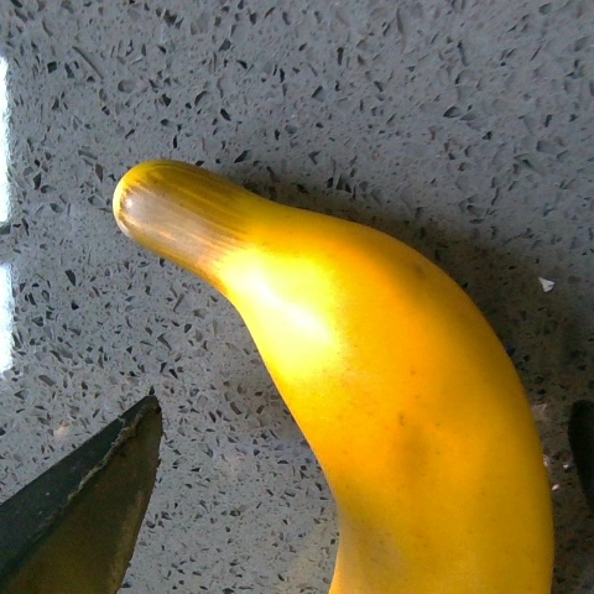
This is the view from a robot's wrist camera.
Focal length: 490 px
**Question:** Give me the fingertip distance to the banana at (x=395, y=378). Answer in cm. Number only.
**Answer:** 2.6

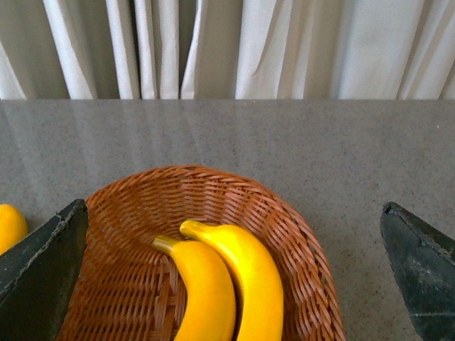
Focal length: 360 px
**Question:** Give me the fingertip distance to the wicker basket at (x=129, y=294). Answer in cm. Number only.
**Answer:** 26.5

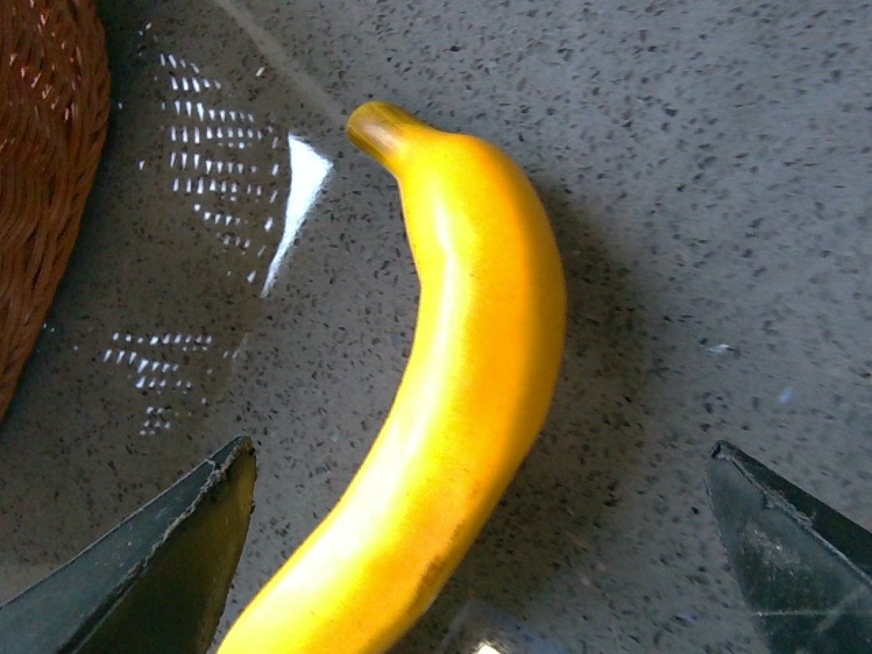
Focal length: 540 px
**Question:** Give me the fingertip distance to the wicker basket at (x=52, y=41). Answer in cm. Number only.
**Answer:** 18.2

